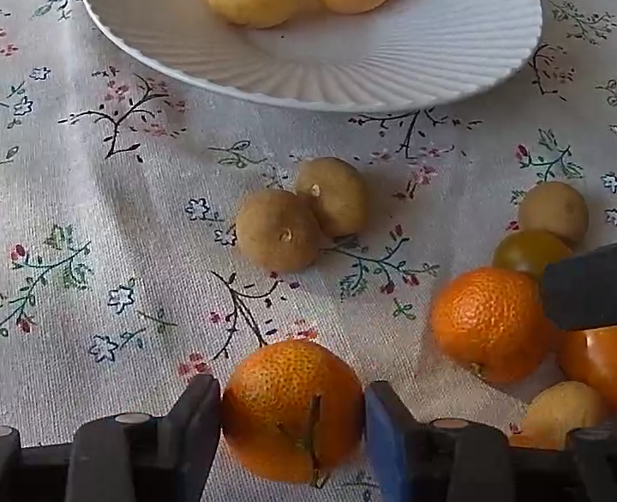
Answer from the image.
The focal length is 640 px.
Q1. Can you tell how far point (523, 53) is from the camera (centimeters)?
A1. The depth is 23.7 cm.

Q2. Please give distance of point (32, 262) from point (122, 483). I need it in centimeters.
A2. About 13.8 cm.

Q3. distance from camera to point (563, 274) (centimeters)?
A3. It's about 13.8 cm away.

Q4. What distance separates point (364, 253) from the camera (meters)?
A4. Roughly 0.222 m.

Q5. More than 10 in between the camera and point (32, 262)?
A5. nope

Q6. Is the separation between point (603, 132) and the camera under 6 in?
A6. nope

